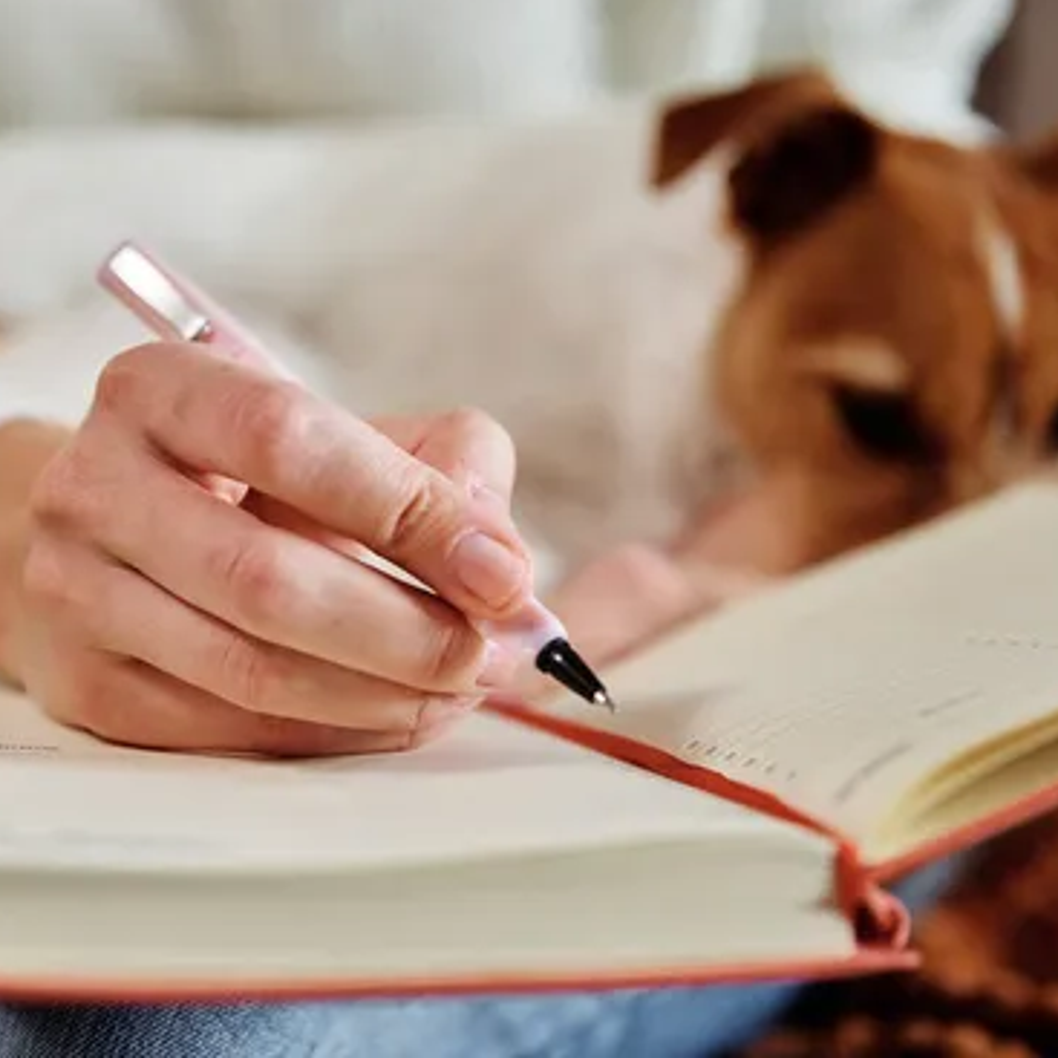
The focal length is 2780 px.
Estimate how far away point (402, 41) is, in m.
0.856
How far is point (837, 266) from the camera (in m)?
0.816
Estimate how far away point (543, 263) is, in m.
0.844
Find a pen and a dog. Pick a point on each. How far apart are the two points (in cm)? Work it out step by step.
Pen: at (237, 341), depth ≈ 48.7 cm
Dog: at (592, 301), depth ≈ 83.1 cm
Difference across the image ≈ 9.1 cm
Depth difference = 83.1 - 48.7 = 34.4 cm
Distance = √(difference across the image² + depth difference²) = √(9.1² + 34.4²) = 35.6 cm
